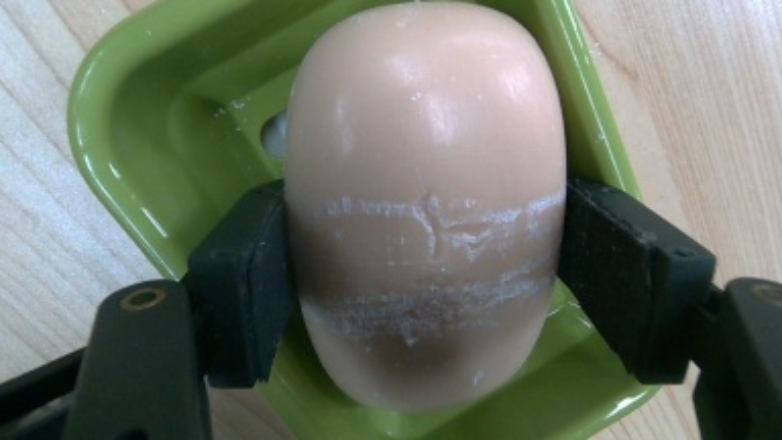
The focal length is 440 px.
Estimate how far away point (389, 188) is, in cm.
7.4
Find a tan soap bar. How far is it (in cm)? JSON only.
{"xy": [426, 159], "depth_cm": 7.2}
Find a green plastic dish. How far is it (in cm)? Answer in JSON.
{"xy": [180, 88], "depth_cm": 9.3}
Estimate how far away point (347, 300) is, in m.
0.082
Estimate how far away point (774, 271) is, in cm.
16.0
